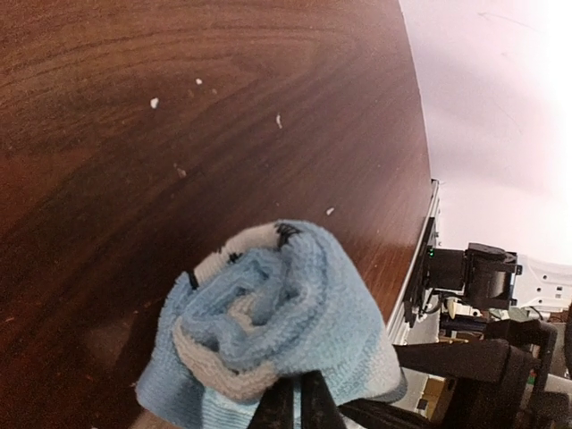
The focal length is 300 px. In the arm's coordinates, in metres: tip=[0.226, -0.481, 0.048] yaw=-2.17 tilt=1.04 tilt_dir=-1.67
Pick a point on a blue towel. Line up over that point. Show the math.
Blue towel: at (279, 304)
Going straight down, the gripper lands at: (296, 378)
Error right in the image ~ -0.016 m
Error up in the image ~ 0.032 m
Image right, in the arm's axes = (cos(yaw), sin(yaw)) = (cos(-2.17), sin(-2.17)) = (-0.564, -0.826)
Image up, in the arm's axes = (-sin(yaw), cos(yaw)) = (0.826, -0.564)
Move = error right * image right + error up * image up = -0.016 * (-0.564, -0.826) + 0.032 * (0.826, -0.564) = (0.035, -0.005) m
Target = tip + move = (0.226, -0.481) + (0.035, -0.005) = (0.261, -0.486) m
Distance to move = sqrt(0.035**2 + (-0.005)**2) = 0.035 m
Already lined up (within 0.02 m)? 0.035 >= 0.02, so no
